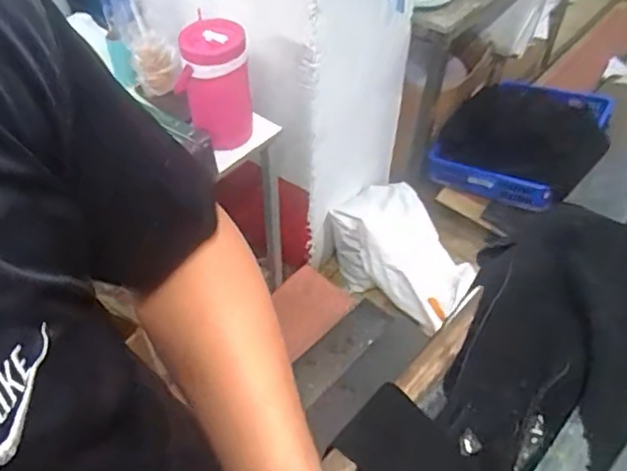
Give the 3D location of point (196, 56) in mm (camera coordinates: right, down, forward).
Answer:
(-234, -358, 1141)

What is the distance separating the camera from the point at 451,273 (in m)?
1.870

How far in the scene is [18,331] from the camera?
196 millimetres

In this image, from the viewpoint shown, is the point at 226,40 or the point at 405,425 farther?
the point at 226,40

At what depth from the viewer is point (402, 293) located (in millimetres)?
1870

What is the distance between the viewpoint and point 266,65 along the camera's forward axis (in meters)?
1.550

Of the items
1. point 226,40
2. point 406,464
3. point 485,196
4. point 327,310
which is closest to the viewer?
point 406,464

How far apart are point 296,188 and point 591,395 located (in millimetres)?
1292

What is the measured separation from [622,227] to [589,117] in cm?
165.3

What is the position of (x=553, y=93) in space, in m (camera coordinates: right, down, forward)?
(0.947, -0.567, 2.405)

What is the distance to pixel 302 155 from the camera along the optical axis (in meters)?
1.709

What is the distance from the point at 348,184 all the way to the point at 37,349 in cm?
172.7

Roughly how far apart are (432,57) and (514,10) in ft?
1.670

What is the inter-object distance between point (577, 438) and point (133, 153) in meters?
0.479

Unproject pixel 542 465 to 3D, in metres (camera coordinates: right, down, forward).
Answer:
(0.203, 0.205, 0.548)

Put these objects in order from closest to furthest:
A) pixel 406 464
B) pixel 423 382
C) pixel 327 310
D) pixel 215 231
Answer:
pixel 215 231 → pixel 406 464 → pixel 423 382 → pixel 327 310

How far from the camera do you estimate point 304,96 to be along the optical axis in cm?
154.3

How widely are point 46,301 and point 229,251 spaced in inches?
7.03

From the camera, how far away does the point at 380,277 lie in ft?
6.215

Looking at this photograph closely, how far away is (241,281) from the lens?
0.376 m

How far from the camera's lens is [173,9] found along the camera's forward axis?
1.607 m

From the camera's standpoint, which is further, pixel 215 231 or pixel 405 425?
pixel 405 425

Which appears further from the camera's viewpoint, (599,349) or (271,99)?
(271,99)
